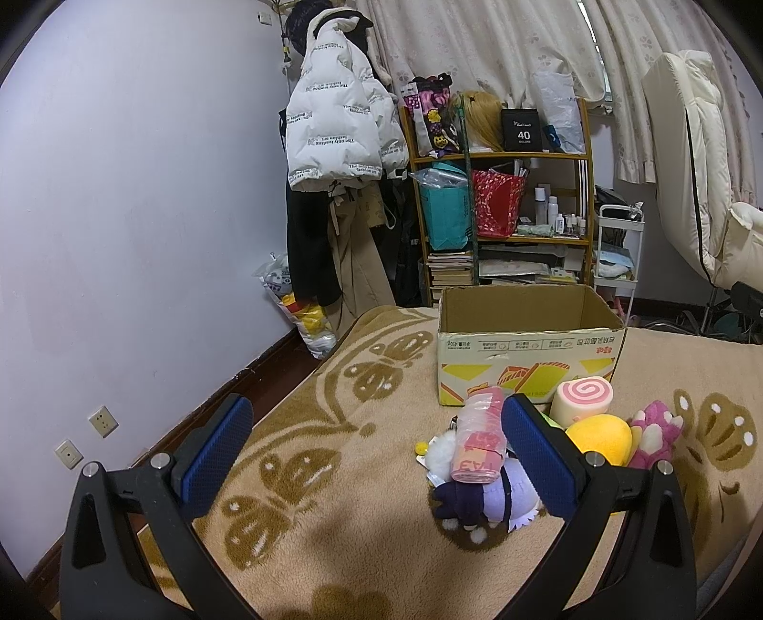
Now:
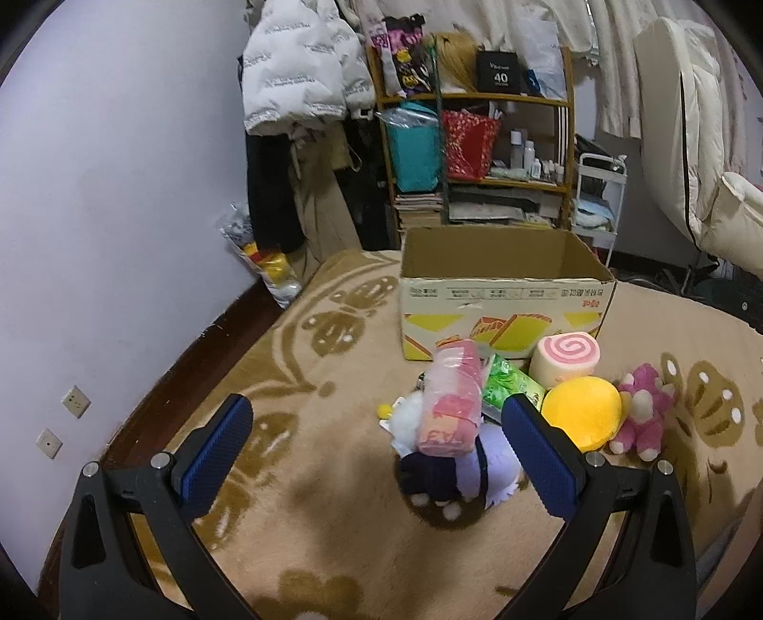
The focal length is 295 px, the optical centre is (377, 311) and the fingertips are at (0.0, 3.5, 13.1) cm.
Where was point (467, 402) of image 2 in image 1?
[494, 437]
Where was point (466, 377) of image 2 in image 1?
[494, 418]
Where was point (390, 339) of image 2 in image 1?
[425, 388]
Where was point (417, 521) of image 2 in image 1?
[446, 544]
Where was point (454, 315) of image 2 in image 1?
[484, 366]
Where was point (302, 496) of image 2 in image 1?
[342, 520]
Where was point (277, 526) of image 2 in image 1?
[315, 546]
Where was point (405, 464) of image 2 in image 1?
[438, 493]
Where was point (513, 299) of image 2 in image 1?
[535, 350]
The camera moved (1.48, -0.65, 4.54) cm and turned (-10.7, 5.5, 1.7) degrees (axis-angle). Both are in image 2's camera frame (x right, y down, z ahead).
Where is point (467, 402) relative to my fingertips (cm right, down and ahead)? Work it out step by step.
In image 1: (494, 437)
Lens distortion: too large to triangulate
Depth ≈ 22.8 cm
Right of the camera ≈ 7.5 cm
Down from the camera ≈ 7.5 cm
From the fingertips = (right, down, depth) - fingertips = (7.5, 7.5, 22.8) - (0.0, 3.5, 13.1) = (7.5, 4.0, 9.7) cm
Between the fingers? no
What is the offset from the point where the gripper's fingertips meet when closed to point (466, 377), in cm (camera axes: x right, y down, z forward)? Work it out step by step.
In image 1: (494, 418)
Lens distortion: too large to triangulate
Depth ≈ 25.3 cm
Right of the camera ≈ 8.1 cm
Down from the camera ≈ 6.0 cm
From the fingertips = (right, down, depth) - fingertips = (8.1, 6.0, 25.3) - (0.0, 3.5, 13.1) = (8.1, 2.5, 12.2) cm
Between the fingers? no
